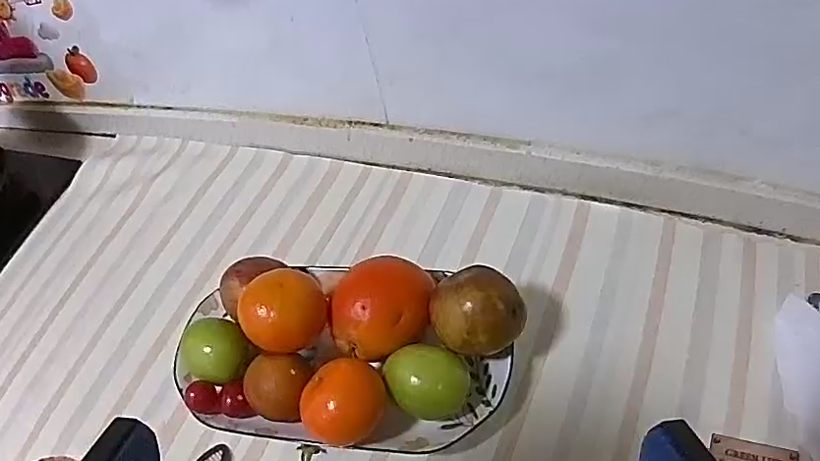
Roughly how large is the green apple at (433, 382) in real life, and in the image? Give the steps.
Actual size ≈ 5.7 cm
Opposite edges: (385, 382), (470, 382)
Size in pixels = 470 − 385 = 85 px
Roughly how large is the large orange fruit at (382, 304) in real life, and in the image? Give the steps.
Actual size ≈ 7.4 cm
Opposite edges: (382, 257), (382, 359)
Size in pixels = 359 − 257 = 102 px
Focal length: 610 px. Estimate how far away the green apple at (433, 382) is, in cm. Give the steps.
Depth = focal length × actual size / size in pixels = 610 × 5.7 / 85 = 40.9 cm
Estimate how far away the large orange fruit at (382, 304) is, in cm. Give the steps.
Depth = focal length × actual size / size in pixels = 610 × 7.4 / 102 = 44.3 cm
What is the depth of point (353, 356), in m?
0.44
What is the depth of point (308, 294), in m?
0.42
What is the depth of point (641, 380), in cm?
42.4
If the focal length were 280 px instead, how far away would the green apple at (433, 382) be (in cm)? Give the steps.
Depth = focal length × actual size / size in pixels = 280 × 5.7 / 85 = 18.8 cm
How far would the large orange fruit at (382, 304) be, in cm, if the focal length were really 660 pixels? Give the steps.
Depth = focal length × actual size / size in pixels = 660 × 7.4 / 102 = 47.9 cm
